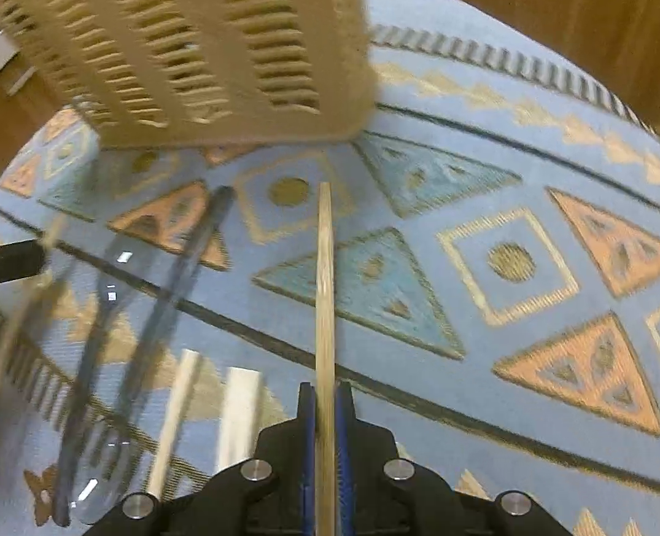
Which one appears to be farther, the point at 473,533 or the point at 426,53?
the point at 426,53

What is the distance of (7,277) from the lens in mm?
139

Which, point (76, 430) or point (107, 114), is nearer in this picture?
point (76, 430)

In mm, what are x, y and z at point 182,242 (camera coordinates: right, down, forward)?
(-71, -13, 173)

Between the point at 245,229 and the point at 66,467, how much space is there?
15.1 centimetres

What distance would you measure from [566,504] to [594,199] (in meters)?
0.136

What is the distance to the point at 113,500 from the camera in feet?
0.410

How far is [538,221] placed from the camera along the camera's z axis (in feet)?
0.486

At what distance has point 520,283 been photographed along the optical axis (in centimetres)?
13.8

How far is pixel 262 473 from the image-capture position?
0.240 feet

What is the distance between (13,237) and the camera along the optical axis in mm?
211

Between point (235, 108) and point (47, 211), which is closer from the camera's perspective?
point (235, 108)

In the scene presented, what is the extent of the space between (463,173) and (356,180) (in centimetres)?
5.0

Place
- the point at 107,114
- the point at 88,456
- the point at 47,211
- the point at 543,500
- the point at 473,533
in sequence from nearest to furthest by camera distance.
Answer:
the point at 473,533 → the point at 543,500 → the point at 88,456 → the point at 107,114 → the point at 47,211

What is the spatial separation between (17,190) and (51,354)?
179mm

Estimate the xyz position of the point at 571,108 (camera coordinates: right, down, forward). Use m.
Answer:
(0.139, -0.096, 0.173)

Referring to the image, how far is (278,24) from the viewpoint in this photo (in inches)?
4.85

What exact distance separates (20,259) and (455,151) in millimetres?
225

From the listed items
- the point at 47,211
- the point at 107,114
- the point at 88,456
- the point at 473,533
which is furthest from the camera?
the point at 47,211

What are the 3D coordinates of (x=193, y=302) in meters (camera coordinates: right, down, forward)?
(-0.060, 0.014, 0.158)

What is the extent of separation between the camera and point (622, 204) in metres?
0.145

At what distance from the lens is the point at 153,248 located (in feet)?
0.573

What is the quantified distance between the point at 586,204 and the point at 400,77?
12.3cm
